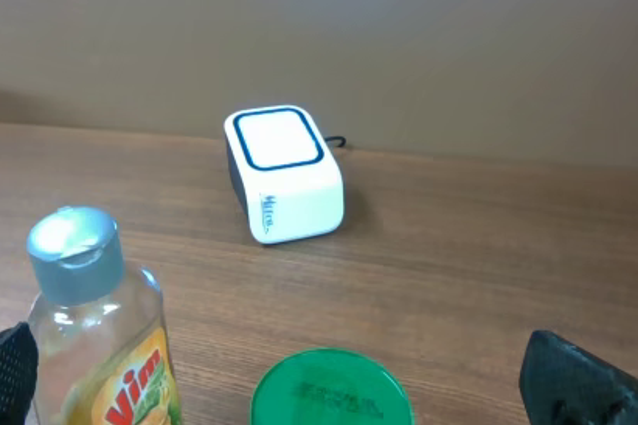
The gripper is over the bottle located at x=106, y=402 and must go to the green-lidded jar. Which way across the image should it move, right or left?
right
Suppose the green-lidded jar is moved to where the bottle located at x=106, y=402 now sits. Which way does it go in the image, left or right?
left
